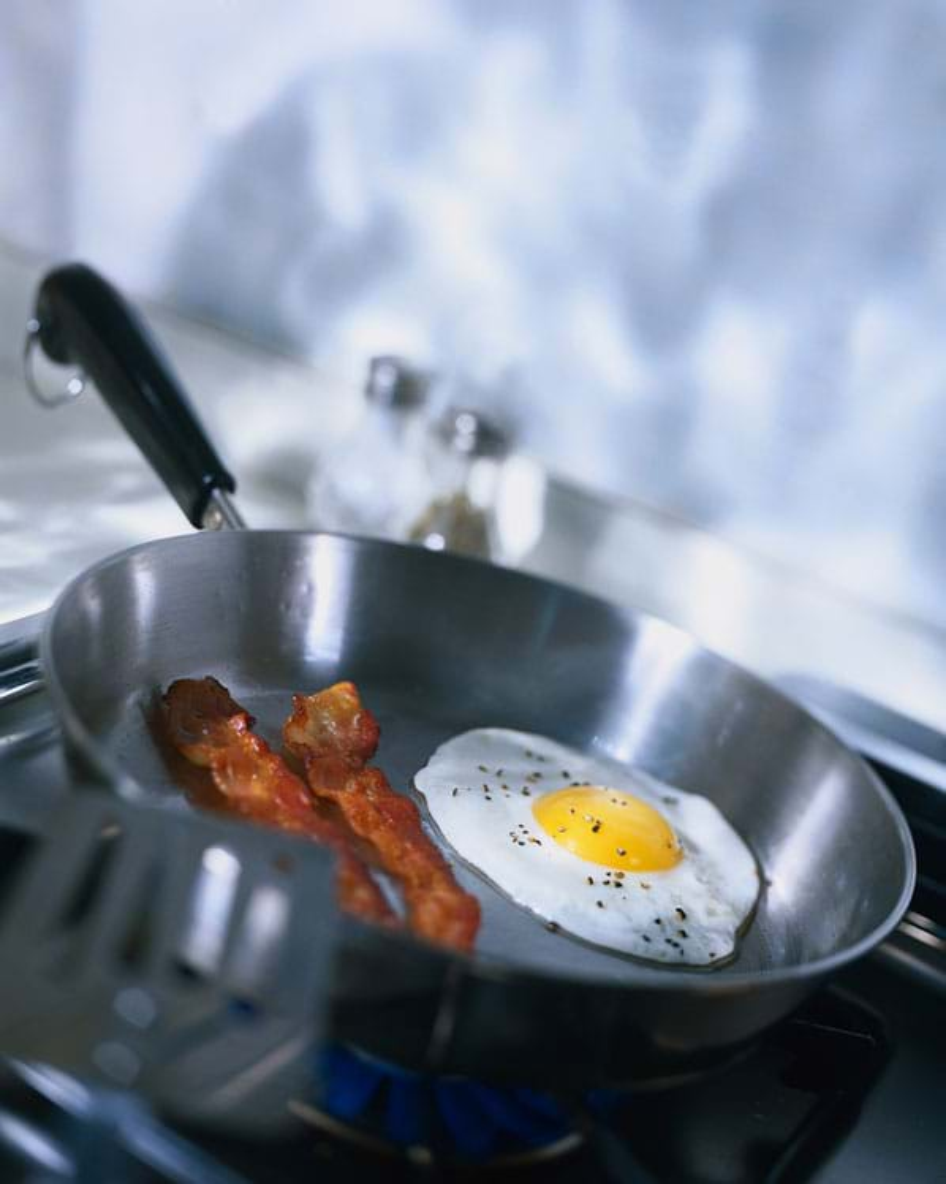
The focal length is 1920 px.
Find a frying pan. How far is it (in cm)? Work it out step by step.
Position in the image: (437, 695)
Edges: (32, 328), (817, 980)
Apparent span = sqrt((817 - 32)**2 + (980 - 328)**2) = 1020 px
Real span ~ 35.6 cm
Distance = focal length * real span / apparent span = 1920 * 35.6 / 1020 = 67.0 cm
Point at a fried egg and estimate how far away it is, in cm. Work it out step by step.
Position in the image: (592, 846)
Edges: (427, 763), (744, 918)
Apparent span = sqrt((744 - 427)**2 + (918 - 763)**2) = 353 px
Real span ~ 11.7 cm
Distance = focal length * real span / apparent span = 1920 * 11.7 / 353 = 63.6 cm
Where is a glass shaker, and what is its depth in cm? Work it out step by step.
Position in the image: (378, 458)
Edges: (353, 532), (408, 364)
Apparent span = sqrt((408 - 353)**2 + (532 - 364)**2) = 177 px
Real span ~ 7.4 cm
Distance = focal length * real span / apparent span = 1920 * 7.4 / 177 = 80.3 cm
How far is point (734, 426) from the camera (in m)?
0.768
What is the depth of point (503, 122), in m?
0.787
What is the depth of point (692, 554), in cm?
78.7
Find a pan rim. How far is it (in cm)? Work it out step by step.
Position in the image: (489, 966)
Edges: (52, 605), (894, 922)
Apparent span = sqrt((894 - 52)**2 + (922 - 605)**2) = 900 px
Real span ~ 24.3 cm
Distance = focal length * real span / apparent span = 1920 * 24.3 / 900 = 51.8 cm
